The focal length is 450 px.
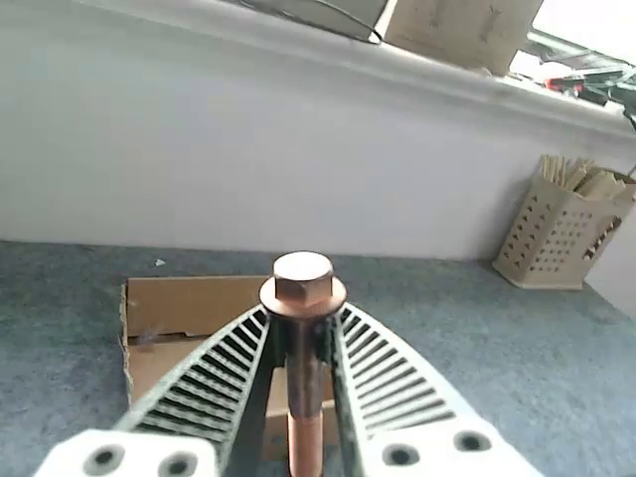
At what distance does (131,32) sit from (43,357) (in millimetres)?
281

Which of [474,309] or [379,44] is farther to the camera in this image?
[474,309]

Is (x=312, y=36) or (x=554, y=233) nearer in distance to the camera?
(x=312, y=36)

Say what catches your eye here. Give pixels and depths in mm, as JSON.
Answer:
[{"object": "copper bolt", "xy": [303, 290], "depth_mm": 115}, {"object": "cardboard box", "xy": [180, 299], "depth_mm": 385}]

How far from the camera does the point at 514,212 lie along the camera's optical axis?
671 millimetres

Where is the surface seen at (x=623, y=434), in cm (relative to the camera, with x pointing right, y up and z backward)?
(30.1, -19.3, -43.8)

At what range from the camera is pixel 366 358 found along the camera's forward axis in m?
0.101

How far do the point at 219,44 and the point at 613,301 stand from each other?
2.776 ft

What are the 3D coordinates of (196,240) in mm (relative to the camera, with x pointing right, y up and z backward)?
(-142, -3, -527)

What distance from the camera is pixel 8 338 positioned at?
13.82 inches

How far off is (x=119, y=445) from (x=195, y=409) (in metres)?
0.017

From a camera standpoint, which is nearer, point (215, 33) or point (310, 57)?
point (215, 33)

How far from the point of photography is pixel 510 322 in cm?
56.7

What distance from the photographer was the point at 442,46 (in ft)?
1.684

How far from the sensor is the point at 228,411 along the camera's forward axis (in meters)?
0.089

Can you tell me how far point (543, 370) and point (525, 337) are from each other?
5.4 cm

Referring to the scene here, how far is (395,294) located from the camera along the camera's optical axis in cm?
55.5

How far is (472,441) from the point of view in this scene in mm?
76
